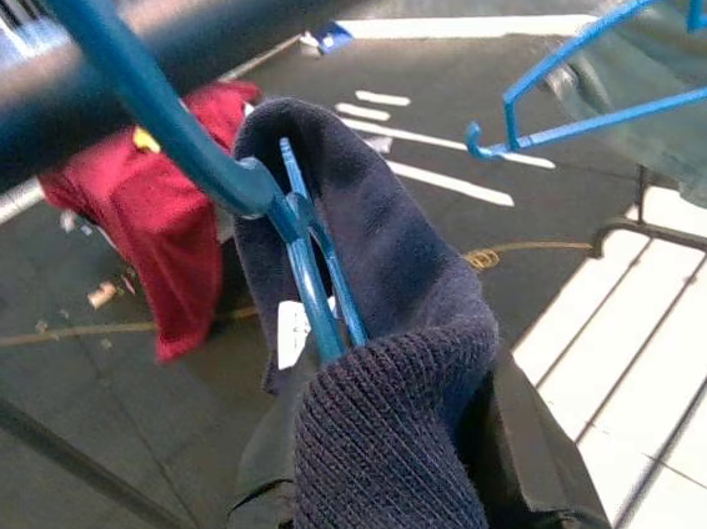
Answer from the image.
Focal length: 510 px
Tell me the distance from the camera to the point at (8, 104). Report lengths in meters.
0.084 meters
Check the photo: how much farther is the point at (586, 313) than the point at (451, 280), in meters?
0.943 meters
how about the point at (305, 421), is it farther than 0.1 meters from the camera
no
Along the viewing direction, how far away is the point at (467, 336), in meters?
0.067 meters
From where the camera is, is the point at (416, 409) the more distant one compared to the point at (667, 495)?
no
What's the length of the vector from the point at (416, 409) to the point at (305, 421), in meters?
0.014 meters
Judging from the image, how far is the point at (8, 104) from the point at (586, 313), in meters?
1.109 meters
